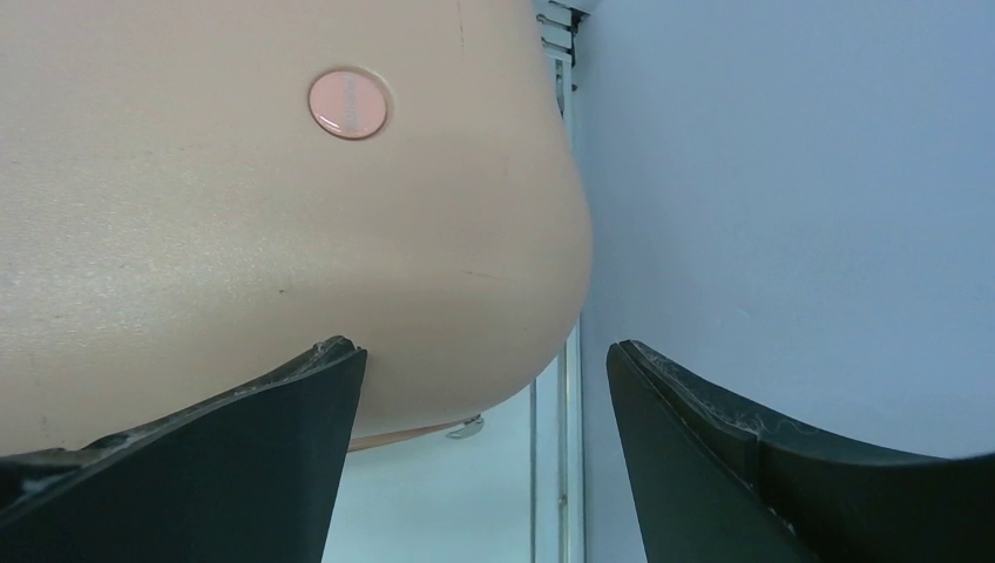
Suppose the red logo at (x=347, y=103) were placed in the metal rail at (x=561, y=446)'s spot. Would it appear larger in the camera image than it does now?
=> No
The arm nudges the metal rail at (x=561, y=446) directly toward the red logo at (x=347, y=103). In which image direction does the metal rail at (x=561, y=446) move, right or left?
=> Left
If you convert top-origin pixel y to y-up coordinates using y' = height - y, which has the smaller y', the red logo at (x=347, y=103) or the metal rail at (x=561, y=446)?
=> The metal rail
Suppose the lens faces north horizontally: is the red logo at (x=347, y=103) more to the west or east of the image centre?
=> West
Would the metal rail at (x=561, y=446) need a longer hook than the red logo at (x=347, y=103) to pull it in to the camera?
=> Yes
